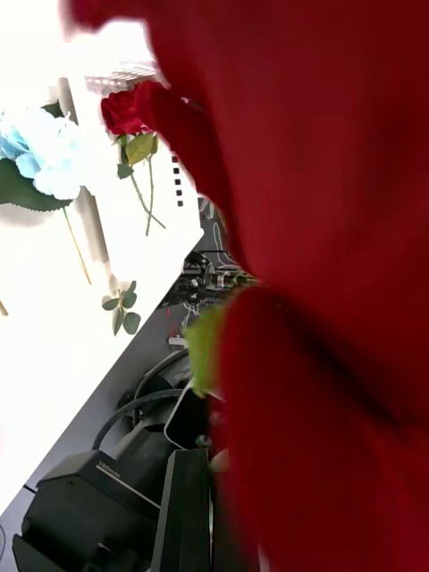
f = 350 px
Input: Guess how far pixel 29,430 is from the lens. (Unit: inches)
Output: It's 19.0 inches away.
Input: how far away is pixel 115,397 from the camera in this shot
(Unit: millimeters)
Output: 2120 millimeters or so.
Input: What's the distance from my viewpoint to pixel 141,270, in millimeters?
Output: 653 millimeters.
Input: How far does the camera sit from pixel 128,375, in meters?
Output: Roughly 2.259 meters.
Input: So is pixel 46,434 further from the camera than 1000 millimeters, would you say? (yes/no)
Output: No
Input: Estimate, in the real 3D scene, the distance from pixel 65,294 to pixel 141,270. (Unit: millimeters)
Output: Looks like 150 millimeters.
